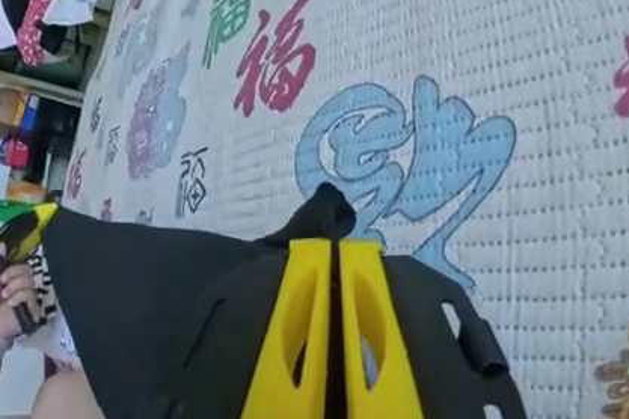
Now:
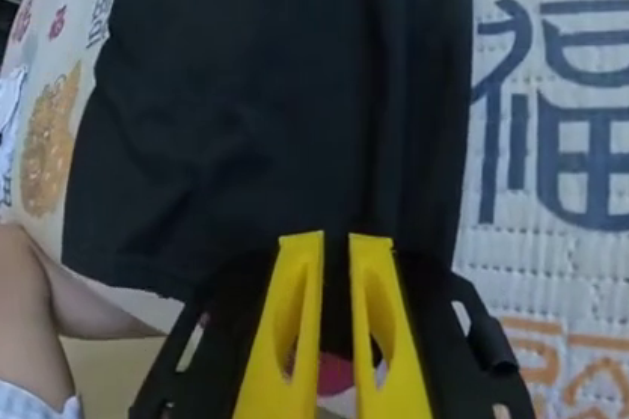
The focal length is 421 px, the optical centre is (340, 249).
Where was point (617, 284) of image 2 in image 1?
out of view
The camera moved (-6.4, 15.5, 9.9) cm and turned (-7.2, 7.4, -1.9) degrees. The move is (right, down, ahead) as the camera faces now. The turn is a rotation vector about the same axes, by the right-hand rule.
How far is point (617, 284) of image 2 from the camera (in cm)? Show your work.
In image 1: out of view, so can't triangulate
Depth by eye ≈ 12.0 cm
